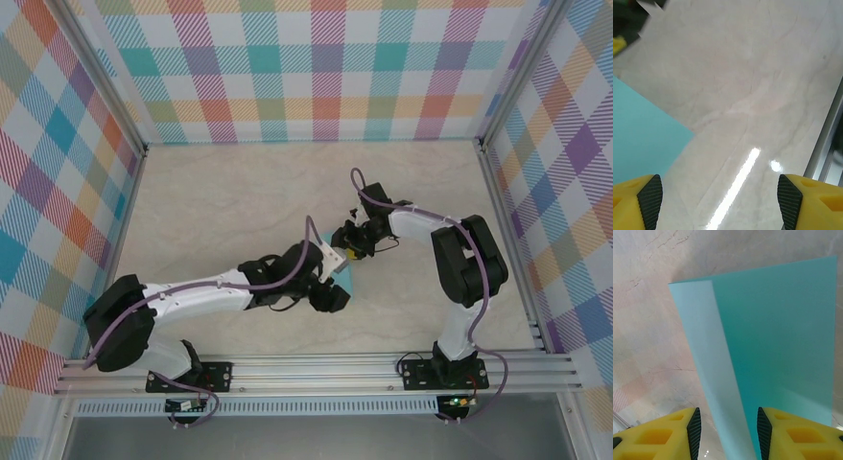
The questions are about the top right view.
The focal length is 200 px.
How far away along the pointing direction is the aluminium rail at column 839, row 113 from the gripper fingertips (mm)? About 192 mm.
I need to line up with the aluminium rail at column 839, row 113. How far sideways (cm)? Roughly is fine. Right 18 cm.
